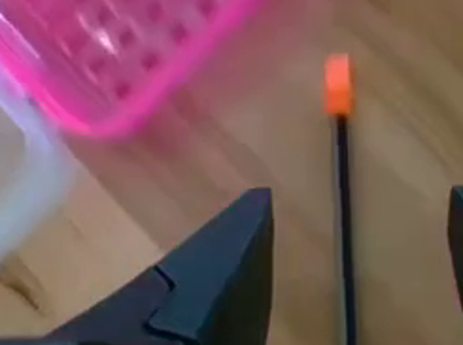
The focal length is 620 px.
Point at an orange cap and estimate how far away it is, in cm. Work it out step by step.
Location: (341, 97)
Edge pixels: (339, 55), (339, 114)
Span in the image = 114 - 55 = 59 px
Physical span: about 2.4 cm
Depth = focal length * physical span / span in the image = 620 * 2.4 / 59 = 25.2 cm
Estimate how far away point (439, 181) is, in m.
0.236
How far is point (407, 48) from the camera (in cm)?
25.1
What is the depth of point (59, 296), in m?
0.242
